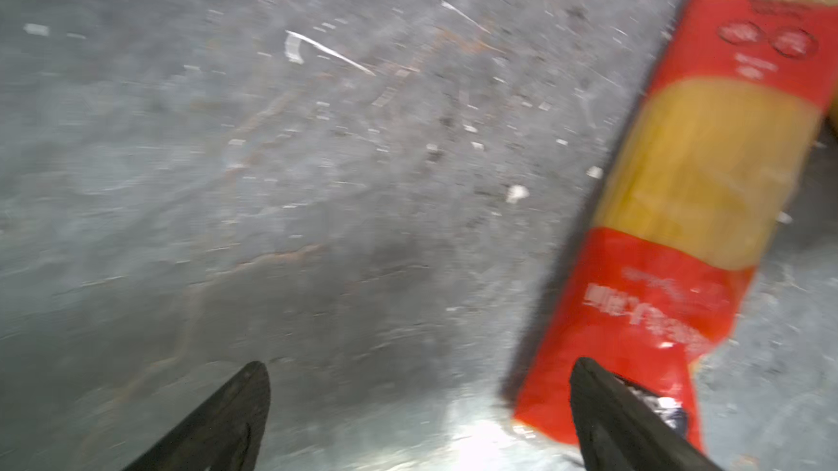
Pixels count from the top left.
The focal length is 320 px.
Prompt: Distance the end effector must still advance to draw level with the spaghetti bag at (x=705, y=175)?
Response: Roughly 0.105 metres.

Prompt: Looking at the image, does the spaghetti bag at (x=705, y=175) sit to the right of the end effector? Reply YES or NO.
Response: YES.

